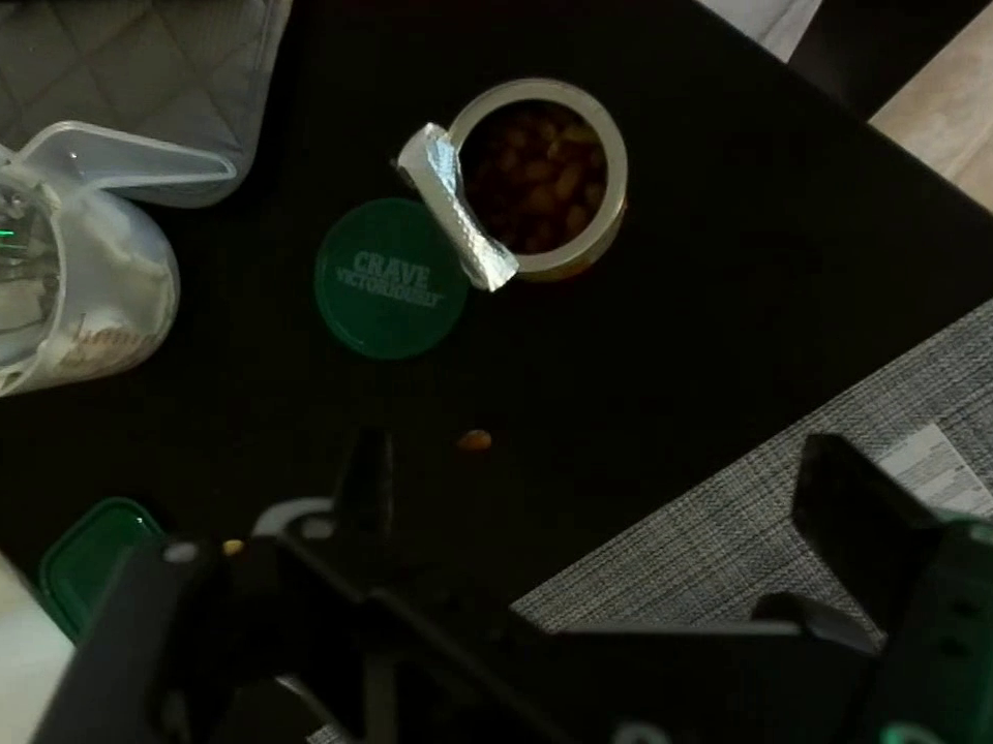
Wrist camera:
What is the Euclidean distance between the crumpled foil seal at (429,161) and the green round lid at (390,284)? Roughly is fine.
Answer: 10 centimeters
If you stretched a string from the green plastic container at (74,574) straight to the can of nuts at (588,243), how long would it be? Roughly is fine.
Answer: 37 centimeters
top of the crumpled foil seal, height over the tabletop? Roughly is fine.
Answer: 8 centimeters
